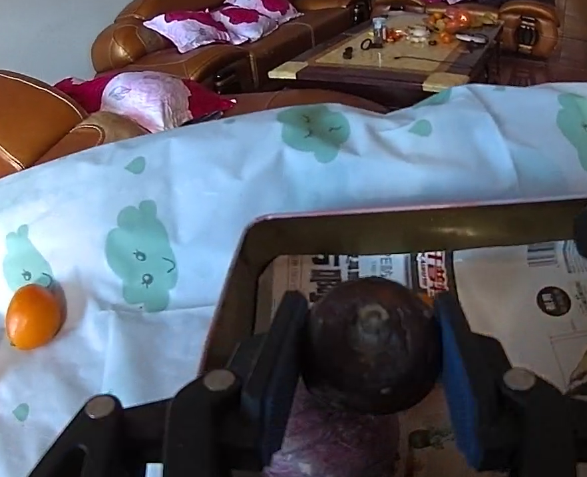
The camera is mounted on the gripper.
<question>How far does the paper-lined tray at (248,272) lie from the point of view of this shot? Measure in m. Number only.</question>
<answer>0.190</answer>
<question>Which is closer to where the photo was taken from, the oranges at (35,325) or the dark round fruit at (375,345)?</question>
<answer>dark round fruit</answer>
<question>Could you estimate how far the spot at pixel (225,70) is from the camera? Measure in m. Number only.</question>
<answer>1.944</answer>
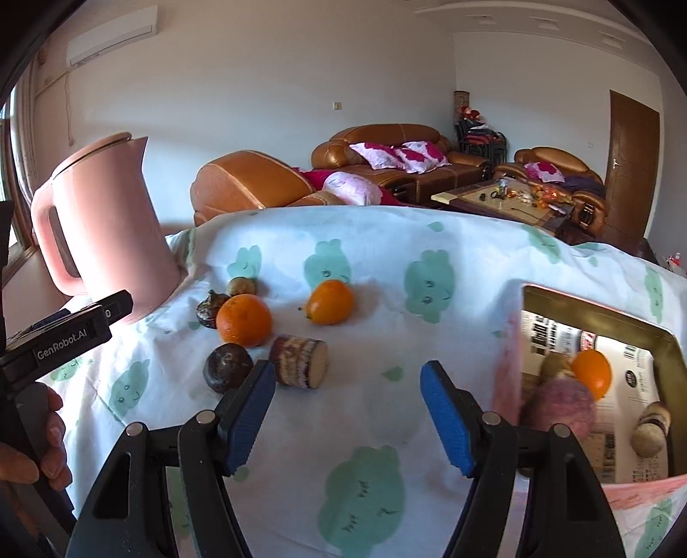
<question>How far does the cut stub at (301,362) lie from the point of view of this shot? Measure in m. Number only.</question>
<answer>0.154</answer>
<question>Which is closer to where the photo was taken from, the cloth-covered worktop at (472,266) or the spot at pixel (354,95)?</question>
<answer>cloth-covered worktop at (472,266)</answer>
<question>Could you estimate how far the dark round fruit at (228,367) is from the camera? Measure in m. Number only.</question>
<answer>0.161</answer>
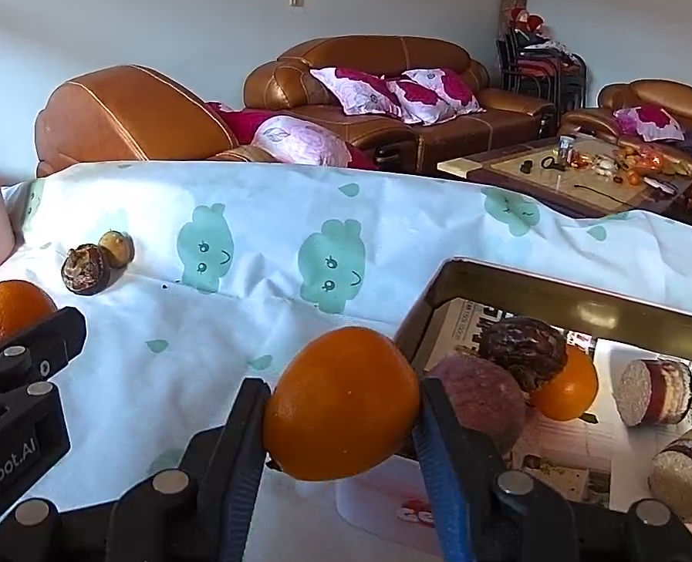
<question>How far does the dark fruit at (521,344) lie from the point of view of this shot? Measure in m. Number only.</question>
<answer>0.183</answer>
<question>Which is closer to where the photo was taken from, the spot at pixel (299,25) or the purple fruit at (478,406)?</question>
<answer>purple fruit at (478,406)</answer>
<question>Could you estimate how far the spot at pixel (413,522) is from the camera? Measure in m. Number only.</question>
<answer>0.152</answer>
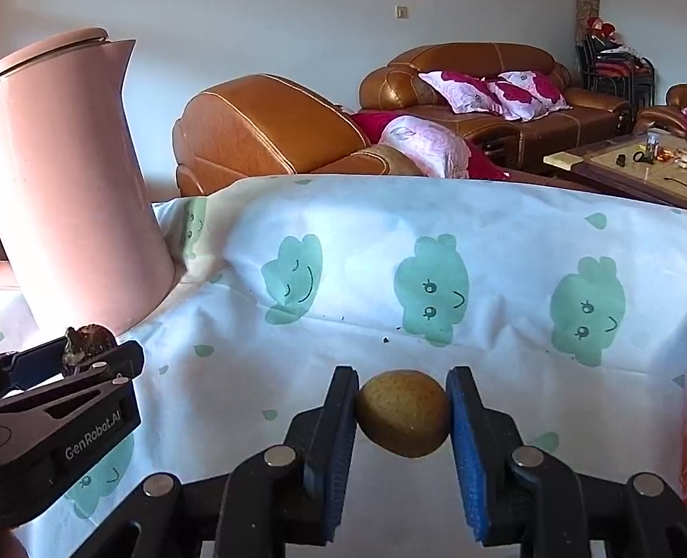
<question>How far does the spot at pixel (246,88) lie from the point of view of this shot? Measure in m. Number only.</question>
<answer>1.151</answer>
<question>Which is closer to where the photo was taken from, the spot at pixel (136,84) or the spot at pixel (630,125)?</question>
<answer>spot at pixel (136,84)</answer>
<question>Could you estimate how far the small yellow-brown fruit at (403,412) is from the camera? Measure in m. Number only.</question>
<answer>0.101</answer>
